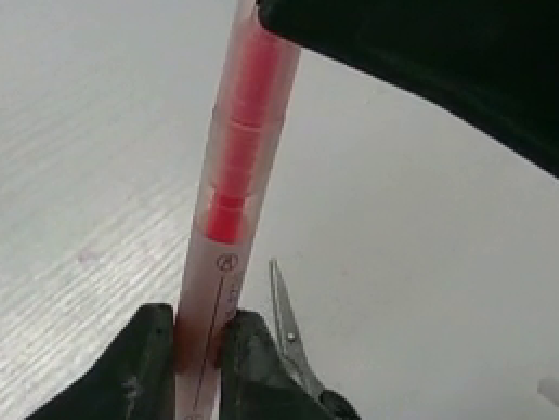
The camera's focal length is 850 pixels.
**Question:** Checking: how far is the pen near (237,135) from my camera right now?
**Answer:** Roughly 12.0 cm.

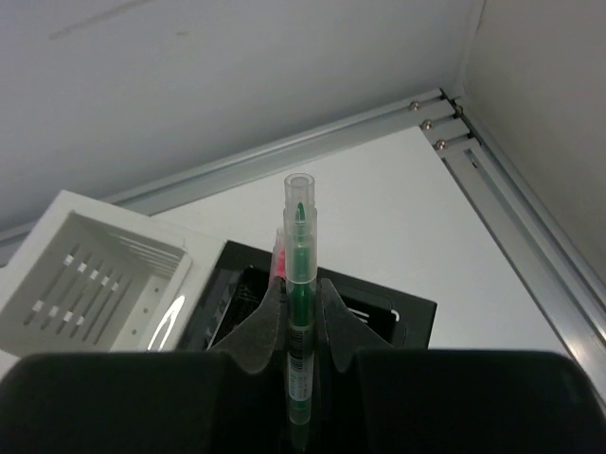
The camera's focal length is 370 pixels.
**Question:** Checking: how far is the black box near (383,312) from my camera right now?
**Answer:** Roughly 16.9 cm.

